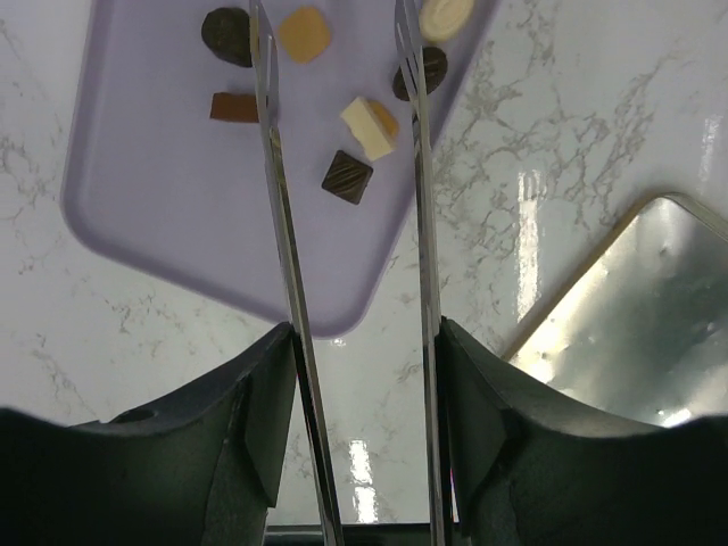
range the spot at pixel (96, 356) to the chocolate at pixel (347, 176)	24.9 centimetres
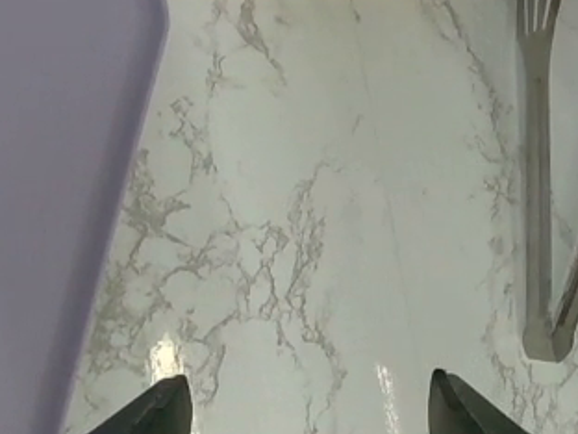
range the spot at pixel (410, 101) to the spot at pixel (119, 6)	18.4 centimetres
